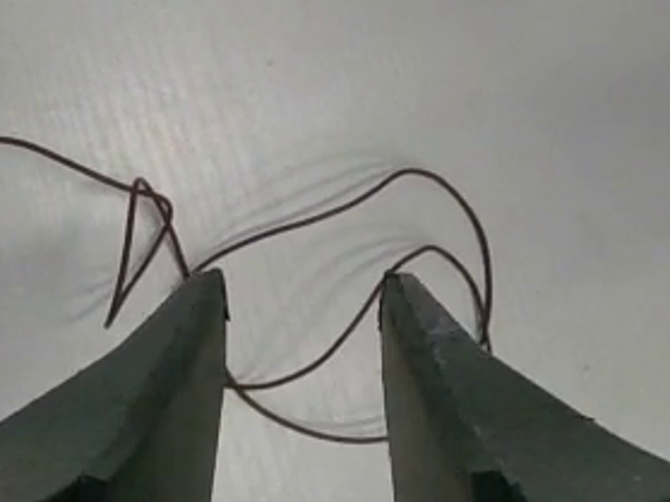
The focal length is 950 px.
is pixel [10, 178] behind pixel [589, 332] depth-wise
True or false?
False.
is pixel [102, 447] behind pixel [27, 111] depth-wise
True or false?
False.
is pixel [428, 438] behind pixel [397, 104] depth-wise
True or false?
False.
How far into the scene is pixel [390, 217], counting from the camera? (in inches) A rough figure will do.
12
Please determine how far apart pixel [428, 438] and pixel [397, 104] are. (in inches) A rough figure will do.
9
